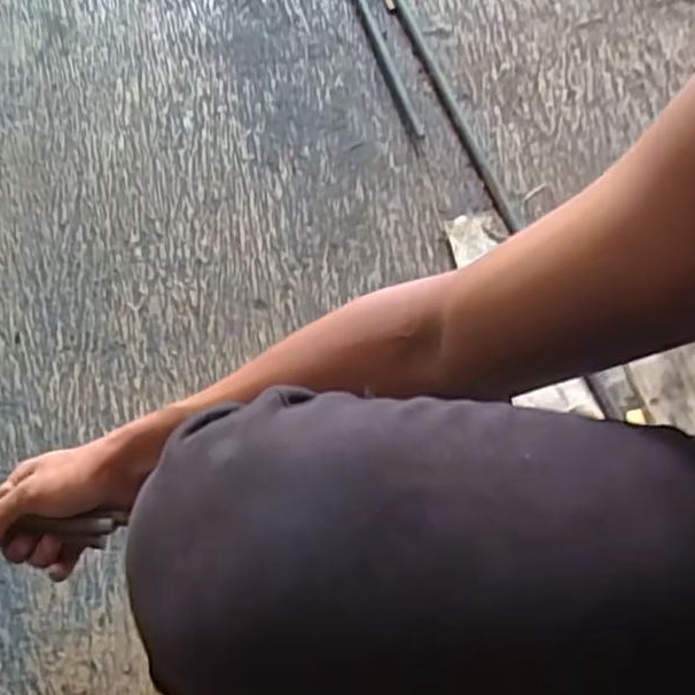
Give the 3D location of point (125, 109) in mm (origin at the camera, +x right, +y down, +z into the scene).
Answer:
(-254, -269, 819)

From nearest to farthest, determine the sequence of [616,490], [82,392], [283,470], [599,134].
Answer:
[283,470]
[616,490]
[82,392]
[599,134]

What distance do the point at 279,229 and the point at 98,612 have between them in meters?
0.425

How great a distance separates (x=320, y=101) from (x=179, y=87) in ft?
0.537

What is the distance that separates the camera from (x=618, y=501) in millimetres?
246

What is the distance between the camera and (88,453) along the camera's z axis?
0.495 m

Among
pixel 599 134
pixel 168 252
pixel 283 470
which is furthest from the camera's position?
pixel 599 134

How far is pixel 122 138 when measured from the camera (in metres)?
0.799

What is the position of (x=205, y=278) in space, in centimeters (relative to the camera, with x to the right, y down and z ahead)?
(-14.9, -7.1, 74.7)

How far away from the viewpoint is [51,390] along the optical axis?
66.9cm

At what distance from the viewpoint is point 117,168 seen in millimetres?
783

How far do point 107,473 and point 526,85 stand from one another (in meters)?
0.711

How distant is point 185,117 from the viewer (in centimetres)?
82.8

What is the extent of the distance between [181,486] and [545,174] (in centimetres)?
76.9

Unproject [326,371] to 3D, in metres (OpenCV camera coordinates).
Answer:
(-0.015, 0.015, 0.449)

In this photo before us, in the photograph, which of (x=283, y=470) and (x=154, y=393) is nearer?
(x=283, y=470)

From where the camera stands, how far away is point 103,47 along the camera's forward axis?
84.5cm

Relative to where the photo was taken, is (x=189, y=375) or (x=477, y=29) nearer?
(x=189, y=375)

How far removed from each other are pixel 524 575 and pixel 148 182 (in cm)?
67.0

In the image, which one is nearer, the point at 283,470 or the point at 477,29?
the point at 283,470

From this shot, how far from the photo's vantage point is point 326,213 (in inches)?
31.84

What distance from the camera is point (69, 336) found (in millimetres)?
694

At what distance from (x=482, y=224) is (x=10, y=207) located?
0.505 meters
